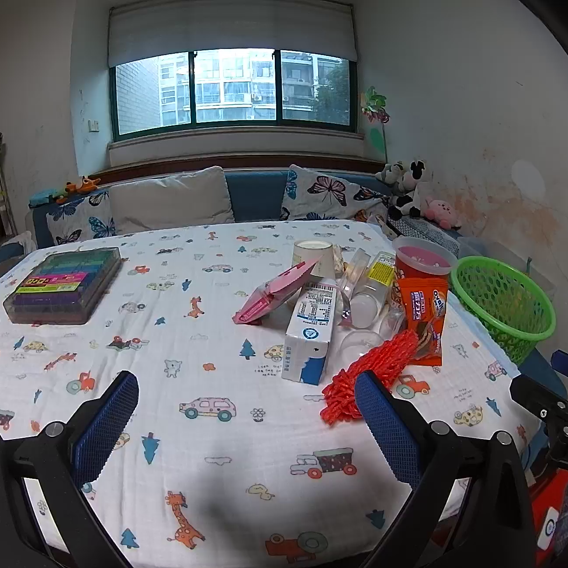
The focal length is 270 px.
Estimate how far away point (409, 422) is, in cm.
6.8
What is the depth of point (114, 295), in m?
0.42
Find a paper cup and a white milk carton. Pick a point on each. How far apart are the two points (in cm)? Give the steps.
Paper cup: at (309, 249), depth ≈ 32.7 cm
White milk carton: at (309, 330), depth ≈ 23.7 cm
Gap in the image plane ≈ 9.2 cm
Depth gap = 32.7 − 23.7 = 9.0 cm
Straight-line distance = √(gap in the image plane² + depth gap²) = √(9.2² + 9.0²) = 12.9 cm
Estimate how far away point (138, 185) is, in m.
1.15
